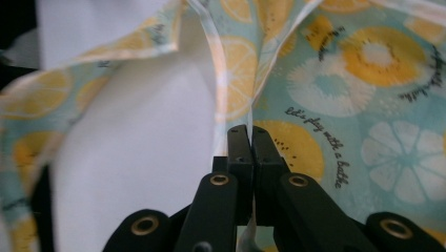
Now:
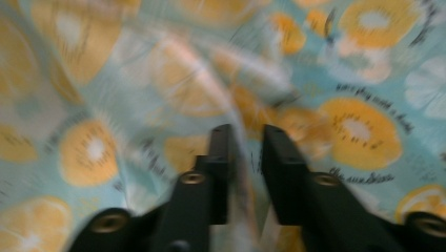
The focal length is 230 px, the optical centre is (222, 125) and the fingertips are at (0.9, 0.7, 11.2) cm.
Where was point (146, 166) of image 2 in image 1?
[410, 111]
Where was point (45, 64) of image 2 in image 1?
out of view
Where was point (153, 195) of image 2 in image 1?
[432, 143]
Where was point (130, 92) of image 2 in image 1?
[404, 16]
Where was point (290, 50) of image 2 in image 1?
out of view
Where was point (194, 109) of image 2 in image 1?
out of view
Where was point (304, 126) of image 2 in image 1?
out of view
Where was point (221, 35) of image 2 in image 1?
out of view
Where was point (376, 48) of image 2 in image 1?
out of view
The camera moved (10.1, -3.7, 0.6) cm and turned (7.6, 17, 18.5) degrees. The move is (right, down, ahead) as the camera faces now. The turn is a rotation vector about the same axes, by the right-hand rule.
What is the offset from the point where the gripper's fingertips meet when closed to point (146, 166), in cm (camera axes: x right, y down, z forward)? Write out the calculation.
In image 1: (410, 111)
Lens distortion: small
Corrected for the turn = (410, 111) rotated by (-7.6, -17, -18.5) degrees = (309, 102)
Shift in x = 309 - 146 = 163 px
Pixels from centre = 309 - 222 = 87 px
Depth = (focal length * move right - pixels from centre * move ahead) / shift = (230 * 10.1 - 87 * 0.6) / 163 = (2323 - 52.2) / 163 = 2270.8 / 163 = 13.9 cm
Right of the camera = (x - centre x) * depth / focal length = (146 - 222) * 13.9 / 230 = -4.6 cm
Down from the camera = (y - centre y) * depth / focal length = (166 - 125) * 13.9 / 230 = 2.5 cm
Offset = (right, down, depth) - fingertips = (-4.6, 2.5, 13.9) - (0.9, 0.7, 11.2) = (-5.5, 1.8, 2.7) cm
Between the fingers? no
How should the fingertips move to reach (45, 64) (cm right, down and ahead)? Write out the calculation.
In image 1: out of view, so can't triangulate
Depth: about 16.2 cm
Right of the camera: about -12.6 cm
Down from the camera: about -4.4 cm
Offset = (right, down, depth) - fingertips = (-12.6, -4.4, 16.2) - (0.9, 0.7, 11.2) = (-13.5, -5.1, 5.0) cm
Between the fingers? no
